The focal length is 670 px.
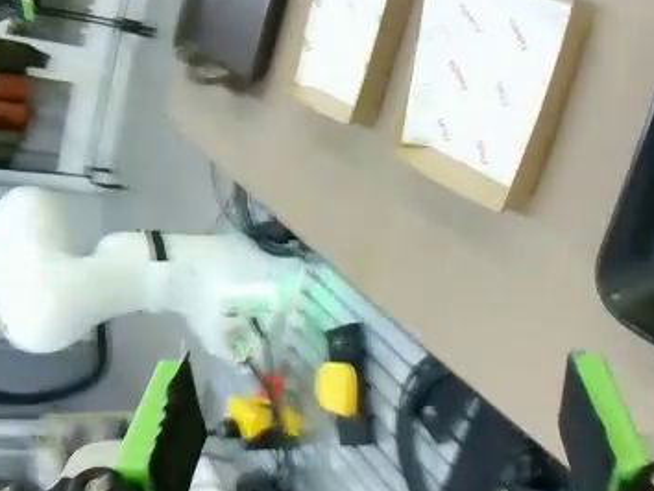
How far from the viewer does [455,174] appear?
1.525 feet

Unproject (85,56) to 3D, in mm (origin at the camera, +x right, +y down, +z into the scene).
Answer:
(-1500, -1138, 3850)

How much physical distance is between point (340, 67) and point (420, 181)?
0.458 feet

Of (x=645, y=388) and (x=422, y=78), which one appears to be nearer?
(x=645, y=388)

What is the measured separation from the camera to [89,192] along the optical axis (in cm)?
418.9

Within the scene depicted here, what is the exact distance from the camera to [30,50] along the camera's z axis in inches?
142.88

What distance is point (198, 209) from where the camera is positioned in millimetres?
3052

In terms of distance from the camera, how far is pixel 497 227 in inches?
17.76

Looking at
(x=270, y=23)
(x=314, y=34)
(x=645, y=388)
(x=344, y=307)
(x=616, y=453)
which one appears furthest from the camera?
(x=344, y=307)

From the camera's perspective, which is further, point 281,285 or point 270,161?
point 281,285

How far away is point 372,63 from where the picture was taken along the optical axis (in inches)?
21.40

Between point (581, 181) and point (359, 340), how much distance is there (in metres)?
0.464

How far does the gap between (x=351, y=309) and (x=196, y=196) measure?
2.352 metres

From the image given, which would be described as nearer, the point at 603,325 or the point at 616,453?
the point at 616,453

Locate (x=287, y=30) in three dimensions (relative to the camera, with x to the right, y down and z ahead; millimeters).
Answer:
(-45, -233, 704)

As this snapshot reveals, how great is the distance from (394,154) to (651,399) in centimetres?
28.9

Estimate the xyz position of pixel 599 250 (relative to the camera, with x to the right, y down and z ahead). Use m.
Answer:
(0.148, 0.004, 0.346)

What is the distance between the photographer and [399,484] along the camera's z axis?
2.438ft

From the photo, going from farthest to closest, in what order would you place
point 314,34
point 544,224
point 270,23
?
point 270,23 > point 314,34 > point 544,224

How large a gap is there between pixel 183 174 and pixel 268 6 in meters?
2.615

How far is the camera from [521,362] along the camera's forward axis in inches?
16.84

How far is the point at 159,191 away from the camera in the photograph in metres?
3.509

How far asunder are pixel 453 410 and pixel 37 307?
518 millimetres
